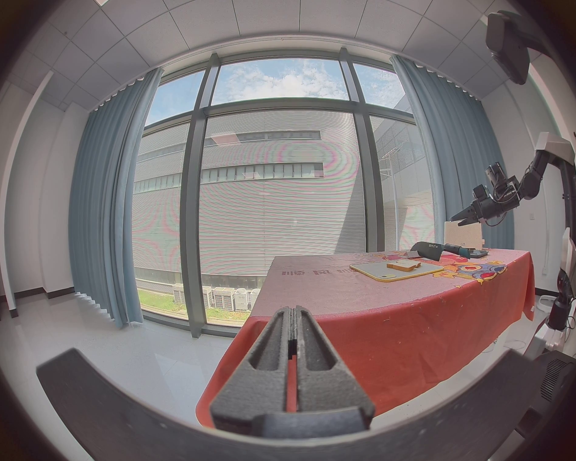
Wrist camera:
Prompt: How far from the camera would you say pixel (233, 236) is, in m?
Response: 1.203

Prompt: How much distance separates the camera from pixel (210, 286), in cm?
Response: 121.1

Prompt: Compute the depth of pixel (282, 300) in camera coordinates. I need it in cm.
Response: 24.9

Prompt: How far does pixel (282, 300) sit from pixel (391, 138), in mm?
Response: 1661

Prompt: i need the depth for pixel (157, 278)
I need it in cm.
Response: 118.7

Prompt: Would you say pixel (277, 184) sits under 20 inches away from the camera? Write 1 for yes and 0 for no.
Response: 0

